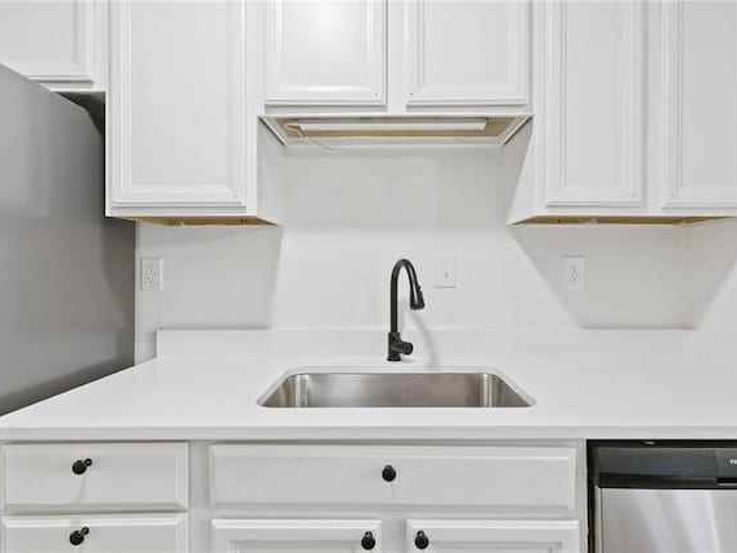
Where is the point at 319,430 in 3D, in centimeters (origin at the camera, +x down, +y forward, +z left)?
(32, 106, 10)

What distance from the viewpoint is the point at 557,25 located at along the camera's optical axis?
55.5 inches

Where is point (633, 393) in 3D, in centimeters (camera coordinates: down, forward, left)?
(31, 129, -69)

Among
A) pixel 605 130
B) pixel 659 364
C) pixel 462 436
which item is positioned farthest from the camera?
pixel 659 364

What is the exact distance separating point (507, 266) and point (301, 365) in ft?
2.66

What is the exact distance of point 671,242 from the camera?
1.78 metres

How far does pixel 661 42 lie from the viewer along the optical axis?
55.4 inches

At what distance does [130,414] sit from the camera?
113 cm

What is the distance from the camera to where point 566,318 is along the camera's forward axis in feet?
5.91

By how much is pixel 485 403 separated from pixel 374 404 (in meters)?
0.37

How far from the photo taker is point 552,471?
41.5 inches

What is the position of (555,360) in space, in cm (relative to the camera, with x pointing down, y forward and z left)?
(29, 174, -66)

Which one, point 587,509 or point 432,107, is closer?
point 587,509

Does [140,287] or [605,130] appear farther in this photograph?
[140,287]

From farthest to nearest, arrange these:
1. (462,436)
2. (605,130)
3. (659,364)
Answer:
(659,364)
(605,130)
(462,436)

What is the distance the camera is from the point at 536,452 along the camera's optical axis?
3.47ft

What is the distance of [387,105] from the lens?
1.44 m

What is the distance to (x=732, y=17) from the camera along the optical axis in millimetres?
1404

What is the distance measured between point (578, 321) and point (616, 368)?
0.23 m

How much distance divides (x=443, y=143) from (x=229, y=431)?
4.00 feet

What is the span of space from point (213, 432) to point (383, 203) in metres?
1.03

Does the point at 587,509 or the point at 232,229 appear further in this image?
the point at 232,229

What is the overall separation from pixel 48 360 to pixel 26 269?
26cm
